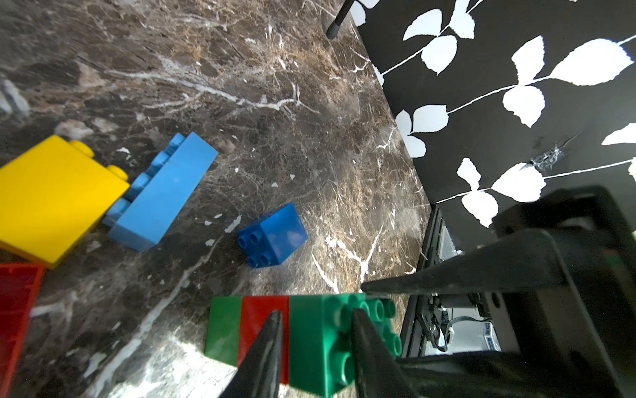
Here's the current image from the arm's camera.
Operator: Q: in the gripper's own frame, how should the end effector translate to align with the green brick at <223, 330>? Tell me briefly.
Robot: Jog 2.0 inches to the left and 1.5 inches down.
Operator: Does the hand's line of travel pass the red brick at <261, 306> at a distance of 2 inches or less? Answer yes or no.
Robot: yes
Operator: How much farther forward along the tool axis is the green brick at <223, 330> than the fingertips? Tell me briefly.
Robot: 0.8 inches along the approach axis.
